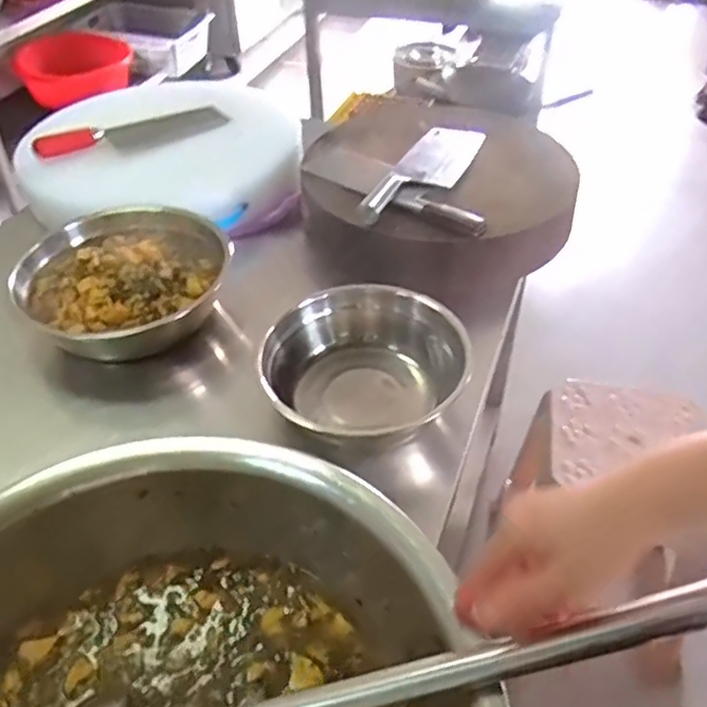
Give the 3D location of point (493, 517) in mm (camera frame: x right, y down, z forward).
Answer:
(338, 394, 1635)

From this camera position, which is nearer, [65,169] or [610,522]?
[610,522]

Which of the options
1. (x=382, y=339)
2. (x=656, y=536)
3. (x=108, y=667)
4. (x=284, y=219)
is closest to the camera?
(x=656, y=536)

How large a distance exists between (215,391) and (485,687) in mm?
624

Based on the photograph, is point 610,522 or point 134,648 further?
point 134,648

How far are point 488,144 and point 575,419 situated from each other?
48.9 cm

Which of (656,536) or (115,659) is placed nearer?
(656,536)

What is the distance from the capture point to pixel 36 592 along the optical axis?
580 mm

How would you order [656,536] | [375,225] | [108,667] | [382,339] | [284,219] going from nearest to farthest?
[656,536]
[108,667]
[382,339]
[375,225]
[284,219]

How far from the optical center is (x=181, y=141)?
114.2cm

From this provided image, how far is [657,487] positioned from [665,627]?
0.082m

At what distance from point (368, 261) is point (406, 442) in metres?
0.354

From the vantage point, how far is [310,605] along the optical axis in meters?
0.547

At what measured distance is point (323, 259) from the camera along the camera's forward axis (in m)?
1.037

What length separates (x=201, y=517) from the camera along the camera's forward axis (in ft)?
1.890

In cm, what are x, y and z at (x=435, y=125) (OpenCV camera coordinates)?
(13.3, -37.0, 110.0)

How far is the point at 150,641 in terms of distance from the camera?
1.727 ft

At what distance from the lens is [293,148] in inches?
45.49

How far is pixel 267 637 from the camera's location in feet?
1.742

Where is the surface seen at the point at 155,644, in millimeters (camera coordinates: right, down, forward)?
(-154, 225, 525)

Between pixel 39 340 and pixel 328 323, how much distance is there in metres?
0.349

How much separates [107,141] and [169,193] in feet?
0.403

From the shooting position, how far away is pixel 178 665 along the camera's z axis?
20.27 inches
